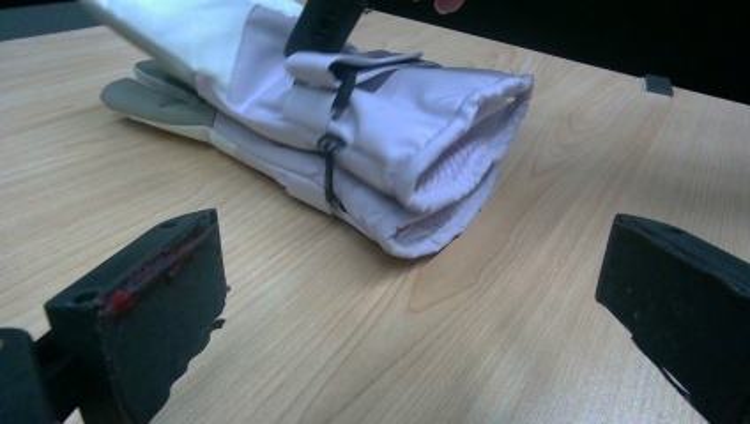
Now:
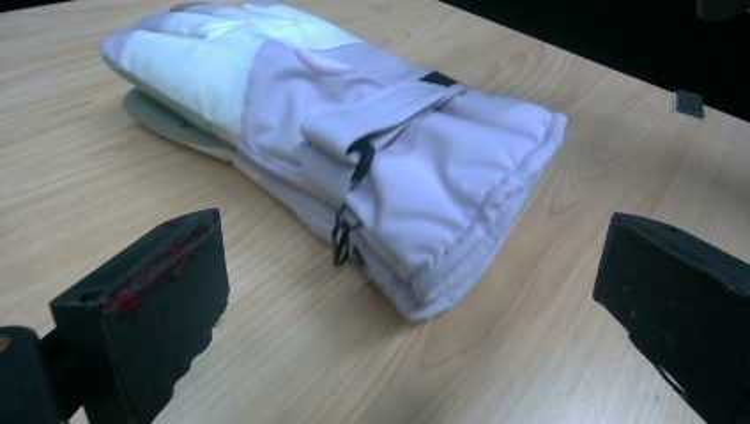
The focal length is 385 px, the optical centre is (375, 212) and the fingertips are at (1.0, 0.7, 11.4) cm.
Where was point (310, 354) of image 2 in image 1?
[288, 304]
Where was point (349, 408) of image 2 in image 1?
[331, 352]
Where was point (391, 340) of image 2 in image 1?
[376, 287]
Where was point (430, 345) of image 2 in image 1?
[417, 290]
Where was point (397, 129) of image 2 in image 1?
[376, 71]
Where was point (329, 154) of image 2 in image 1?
[312, 85]
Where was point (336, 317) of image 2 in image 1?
[317, 270]
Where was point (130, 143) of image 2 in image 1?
[107, 137]
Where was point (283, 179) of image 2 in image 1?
[263, 131]
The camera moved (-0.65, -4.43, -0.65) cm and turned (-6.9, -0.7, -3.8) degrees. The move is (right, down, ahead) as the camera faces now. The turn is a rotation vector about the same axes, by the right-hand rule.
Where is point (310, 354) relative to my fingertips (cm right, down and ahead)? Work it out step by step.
In image 1: (288, 304)
Lens distortion: small
Without the rotation = (288, 304) rotated by (6.9, 0.7, 3.8) degrees = (290, 250)
Shift in y = 250 - 354 = -104 px
Pixels from centre = 250 - 212 = 38 px
Depth = (focal length * move down - pixels from centre * move ahead) / shift = (385 * (-4.43) - 38 * (-0.65)) / (-104) = (-1705.55 - (-24.7)) / (-104) = -1680.85 / (-104) = 16.2 cm
Right of the camera = (x - centre x) * depth / focal length = (310 - 375) * 16.2 / 385 = -2.7 cm
Down from the camera = (y - centre y) * depth / focal length = (354 - 212) * 16.2 / 385 = 6.0 cm
Offset = (right, down, depth) - fingertips = (-2.7, 6.0, 16.2) - (1.0, 0.7, 11.4) = (-3.7, 5.3, 4.8) cm
Would closing now pinch that exact spot? no
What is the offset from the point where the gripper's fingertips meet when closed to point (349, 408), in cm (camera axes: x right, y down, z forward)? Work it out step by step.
In image 1: (331, 352)
Lens distortion: small
Without the rotation = (331, 352) rotated by (6.9, 0.7, 3.8) degrees = (330, 298)
Shift in y = 298 - 408 = -110 px
Pixels from centre = 298 - 212 = 86 px
Depth = (focal length * move down - pixels from centre * move ahead) / shift = (385 * (-4.43) - 86 * (-0.65)) / (-110) = (-1705.55 - (-55.9)) / (-110) = -1649.65 / (-110) = 15.0 cm
Right of the camera = (x - centre x) * depth / focal length = (349 - 375) * 15.0 / 385 = -1.0 cm
Down from the camera = (y - centre y) * depth / focal length = (408 - 212) * 15.0 / 385 = 7.6 cm
Offset = (right, down, depth) - fingertips = (-1.0, 7.6, 15.0) - (1.0, 0.7, 11.4) = (-2.0, 6.9, 3.6) cm
Would closing now pinch that exact spot? no
